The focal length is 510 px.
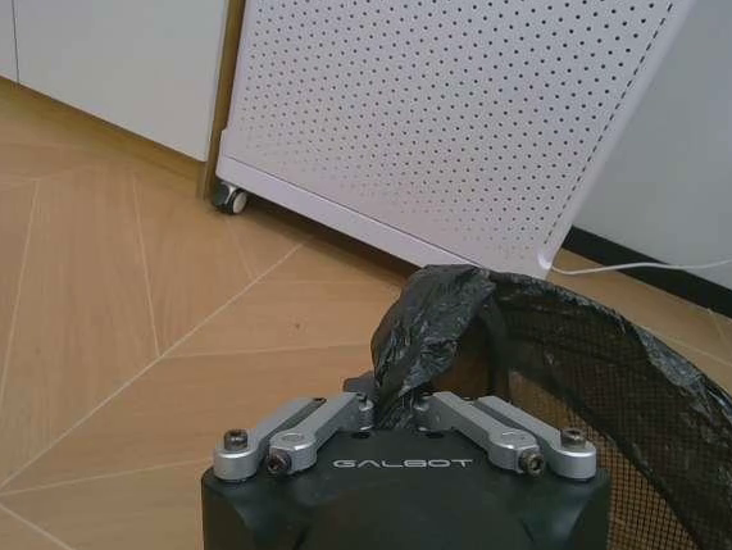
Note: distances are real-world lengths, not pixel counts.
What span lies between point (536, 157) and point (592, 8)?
0.588ft

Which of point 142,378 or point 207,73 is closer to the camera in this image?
point 142,378

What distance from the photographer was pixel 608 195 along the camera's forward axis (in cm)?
112.0

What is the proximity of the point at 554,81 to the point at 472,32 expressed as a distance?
4.69 inches

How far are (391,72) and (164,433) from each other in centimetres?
52.6

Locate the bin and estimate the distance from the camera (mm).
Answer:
(615, 394), 256 mm

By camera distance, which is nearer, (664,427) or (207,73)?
(664,427)

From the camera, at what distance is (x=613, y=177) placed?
110.2 centimetres

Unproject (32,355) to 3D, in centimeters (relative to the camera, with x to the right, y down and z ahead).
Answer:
(-34.2, 8.3, 51.1)

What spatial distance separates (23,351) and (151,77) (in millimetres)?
496

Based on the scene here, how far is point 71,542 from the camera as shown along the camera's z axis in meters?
0.38

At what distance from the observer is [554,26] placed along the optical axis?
597mm

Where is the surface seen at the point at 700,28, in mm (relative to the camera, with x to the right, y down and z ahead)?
(629, -463, 943)

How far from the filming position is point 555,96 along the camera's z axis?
628mm

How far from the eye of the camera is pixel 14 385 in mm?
477

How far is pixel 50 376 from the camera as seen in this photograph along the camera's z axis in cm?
49.8

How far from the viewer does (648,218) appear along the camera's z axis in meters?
1.11

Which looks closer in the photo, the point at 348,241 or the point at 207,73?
the point at 207,73
